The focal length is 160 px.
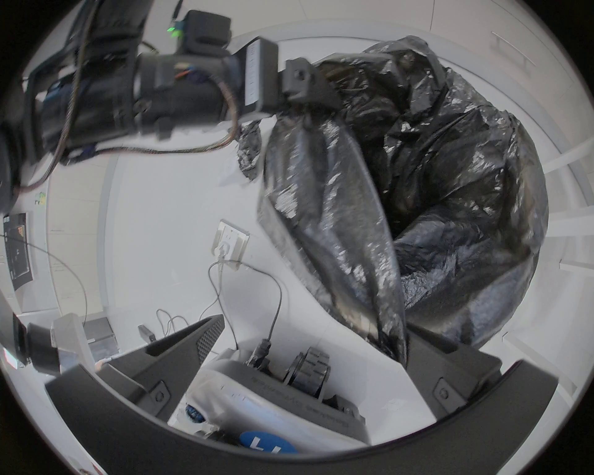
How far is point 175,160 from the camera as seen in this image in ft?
1.796

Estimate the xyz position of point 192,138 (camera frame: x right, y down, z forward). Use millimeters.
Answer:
(-421, -405, 514)

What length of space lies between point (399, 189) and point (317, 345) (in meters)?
0.389

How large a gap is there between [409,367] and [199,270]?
1.912 ft

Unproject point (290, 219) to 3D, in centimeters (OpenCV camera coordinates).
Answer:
(-0.5, -1.3, 11.6)

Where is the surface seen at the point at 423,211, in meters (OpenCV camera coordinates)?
(0.149, -0.031, 0.156)

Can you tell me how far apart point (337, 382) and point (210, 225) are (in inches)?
23.40

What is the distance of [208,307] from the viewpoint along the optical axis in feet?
1.561

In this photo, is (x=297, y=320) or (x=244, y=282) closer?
(x=297, y=320)

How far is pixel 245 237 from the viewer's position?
419mm

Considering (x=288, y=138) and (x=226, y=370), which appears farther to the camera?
(x=226, y=370)

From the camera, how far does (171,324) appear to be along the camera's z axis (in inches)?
22.30

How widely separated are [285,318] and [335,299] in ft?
1.104

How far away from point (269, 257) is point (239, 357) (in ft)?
0.881

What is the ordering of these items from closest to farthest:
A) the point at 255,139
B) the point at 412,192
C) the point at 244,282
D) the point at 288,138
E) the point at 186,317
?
the point at 288,138, the point at 412,192, the point at 255,139, the point at 244,282, the point at 186,317

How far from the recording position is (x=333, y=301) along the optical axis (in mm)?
100

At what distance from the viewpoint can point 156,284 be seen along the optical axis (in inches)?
23.30

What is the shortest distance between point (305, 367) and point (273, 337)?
0.519 ft

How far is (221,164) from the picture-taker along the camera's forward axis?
17.97 inches

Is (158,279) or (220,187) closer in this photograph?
(220,187)

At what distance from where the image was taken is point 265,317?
0.404m

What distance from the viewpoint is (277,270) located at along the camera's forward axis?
392mm

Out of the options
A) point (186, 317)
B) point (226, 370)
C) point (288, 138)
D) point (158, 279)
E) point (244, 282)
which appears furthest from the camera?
point (158, 279)
